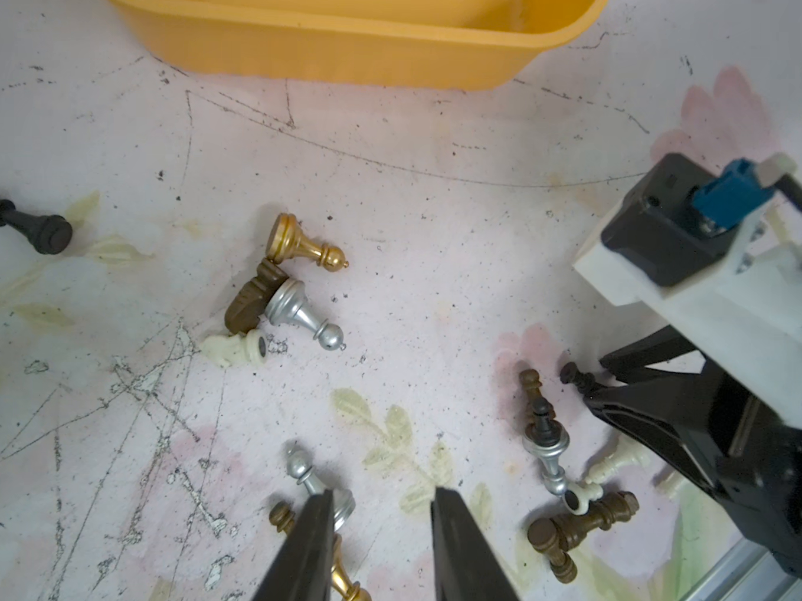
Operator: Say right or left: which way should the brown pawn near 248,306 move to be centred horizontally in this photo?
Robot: right
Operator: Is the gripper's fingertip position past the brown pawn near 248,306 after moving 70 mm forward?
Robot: No.
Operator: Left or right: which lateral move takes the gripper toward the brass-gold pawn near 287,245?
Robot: left
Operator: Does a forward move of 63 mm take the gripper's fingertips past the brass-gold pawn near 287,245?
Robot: No.
